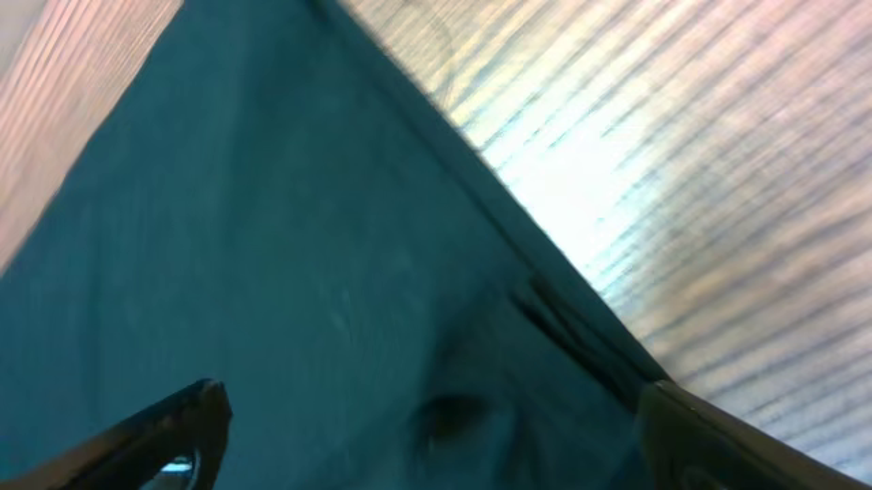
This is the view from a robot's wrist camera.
Q: lateral offset of the dark fabric at (282,245) from the end effector's fingertips. Use mm. Answer in JSON. Use signs: + is right.
Answer: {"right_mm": -72}
Does the TCP fall short of the dark fabric at (282,245) after 70 mm along its heading? Answer in JSON.
Answer: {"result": true}
